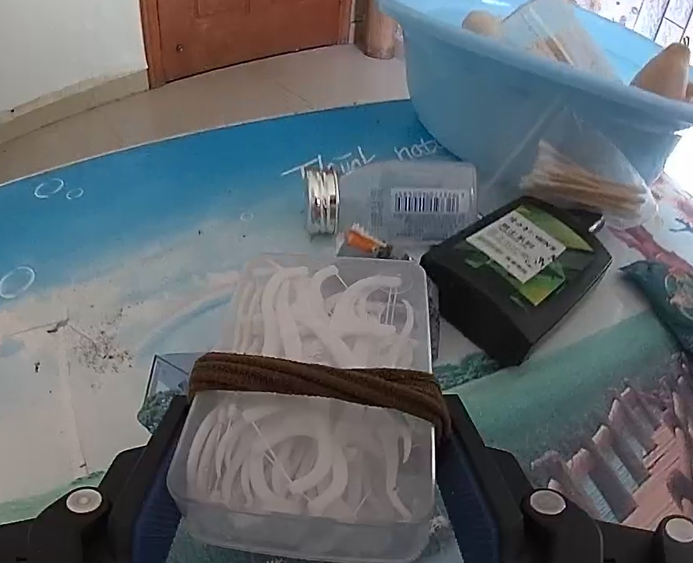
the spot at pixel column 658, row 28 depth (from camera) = 1019 mm
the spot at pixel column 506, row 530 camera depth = 70 mm
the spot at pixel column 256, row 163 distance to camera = 279 mm
